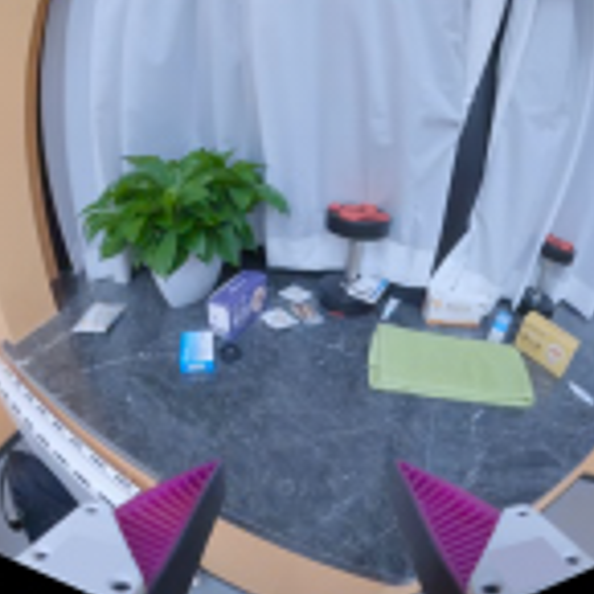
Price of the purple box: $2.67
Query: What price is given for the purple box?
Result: $2.67
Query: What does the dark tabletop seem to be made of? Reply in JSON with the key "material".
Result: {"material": "dark stone or marble-look surface"}
Query: how far is it the spot at x=583, y=292 to the spot at x=591, y=280
I need it in centimeters. Number only.
Result: 6.0
Query: What's the range from the camera to the light green towel at x=452, y=366? I need it in centimeters. Number only.
Result: 74.1
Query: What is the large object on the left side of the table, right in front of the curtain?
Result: A leafy potted plant
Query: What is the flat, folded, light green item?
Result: It looks like a folded towel or cloth.
